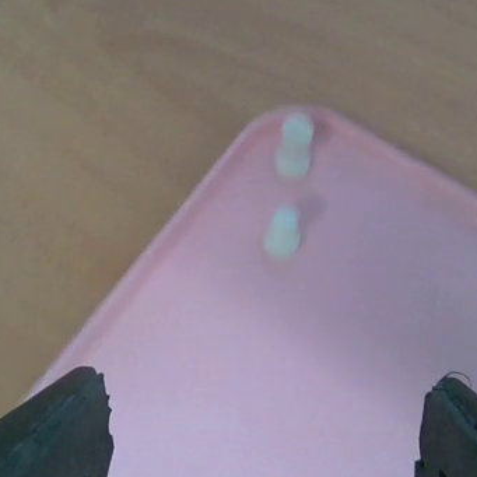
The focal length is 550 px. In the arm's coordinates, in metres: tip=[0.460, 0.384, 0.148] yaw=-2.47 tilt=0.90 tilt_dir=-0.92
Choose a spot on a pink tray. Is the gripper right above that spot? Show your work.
Pink tray: pixel (270, 382)
Where the gripper would land: (262, 442)
Gap right in the picture ≈ 0.002 m
Gap up in the picture ≈ 0.022 m
Picture right, in the arm's axes = (cos(yaw), sin(yaw)) = (cos(-2.47), sin(-2.47)) = (-0.783, -0.622)
Picture up, in the arm's axes = (-sin(yaw), cos(yaw)) = (0.622, -0.783)
Move = gap right * picture right + gap up * picture up = 0.002 * (-0.783, -0.622) + 0.022 * (0.622, -0.783) = (0.012, -0.018) m
Goal = tip + move = (0.460, 0.384) + (0.012, -0.018) = (0.472, 0.366) m
Length of the move = sqrt(0.012^2 + (-0.018)^2) = 0.022 m
Lined up (within 0.02 m)? 0.022 >= 0.02, so no
